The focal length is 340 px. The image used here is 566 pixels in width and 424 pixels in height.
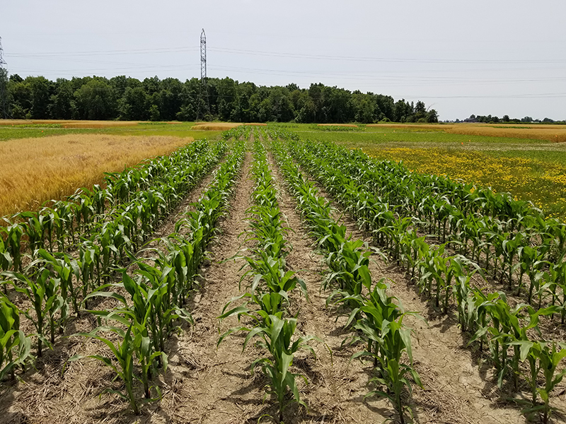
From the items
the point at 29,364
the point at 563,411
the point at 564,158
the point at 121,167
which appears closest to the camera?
the point at 563,411

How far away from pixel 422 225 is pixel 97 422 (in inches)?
286

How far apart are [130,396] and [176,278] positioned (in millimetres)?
1924

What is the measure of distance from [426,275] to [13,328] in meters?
4.44

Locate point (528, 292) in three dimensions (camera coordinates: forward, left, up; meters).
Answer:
(4.85, -3.49, -1.14)

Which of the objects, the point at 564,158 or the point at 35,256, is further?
the point at 564,158

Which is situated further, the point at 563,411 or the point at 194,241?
the point at 194,241

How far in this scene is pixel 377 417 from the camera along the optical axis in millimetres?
2807

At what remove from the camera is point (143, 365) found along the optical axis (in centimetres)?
282

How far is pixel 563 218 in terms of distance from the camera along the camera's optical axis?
8211mm

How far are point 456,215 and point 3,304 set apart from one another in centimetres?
647

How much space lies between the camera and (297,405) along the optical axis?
296 cm

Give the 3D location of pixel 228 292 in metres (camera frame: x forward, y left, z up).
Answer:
(5.00, 0.80, -1.19)

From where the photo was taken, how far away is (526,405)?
285cm

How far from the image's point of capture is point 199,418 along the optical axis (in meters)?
2.81

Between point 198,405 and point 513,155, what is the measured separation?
2603cm

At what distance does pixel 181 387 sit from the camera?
3.14 m

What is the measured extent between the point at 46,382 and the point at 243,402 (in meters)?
1.82

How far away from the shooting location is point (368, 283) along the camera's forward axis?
3.58 metres

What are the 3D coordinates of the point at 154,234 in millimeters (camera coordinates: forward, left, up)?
(7559, 2850, -510)

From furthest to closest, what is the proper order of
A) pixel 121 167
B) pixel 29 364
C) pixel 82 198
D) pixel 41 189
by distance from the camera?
pixel 121 167 → pixel 41 189 → pixel 82 198 → pixel 29 364

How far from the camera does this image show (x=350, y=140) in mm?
35031
